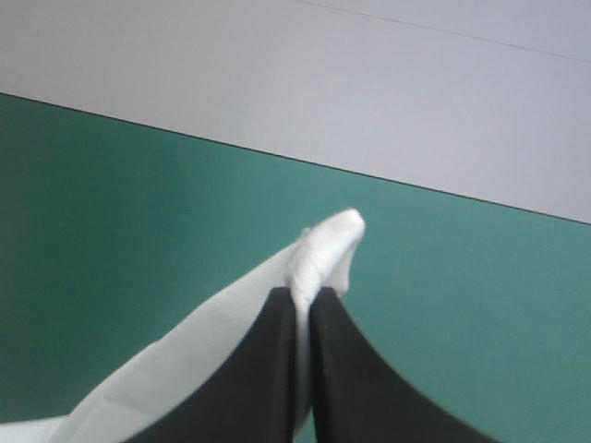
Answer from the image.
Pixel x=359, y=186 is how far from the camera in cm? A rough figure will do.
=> 43 cm
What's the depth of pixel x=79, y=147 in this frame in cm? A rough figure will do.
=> 42 cm
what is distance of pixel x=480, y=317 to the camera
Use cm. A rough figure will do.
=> 36 cm
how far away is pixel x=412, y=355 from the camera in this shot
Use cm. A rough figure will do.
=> 34 cm
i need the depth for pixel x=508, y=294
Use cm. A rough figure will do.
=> 38 cm
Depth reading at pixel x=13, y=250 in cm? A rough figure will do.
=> 35 cm
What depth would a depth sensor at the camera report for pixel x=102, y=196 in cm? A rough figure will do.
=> 39 cm
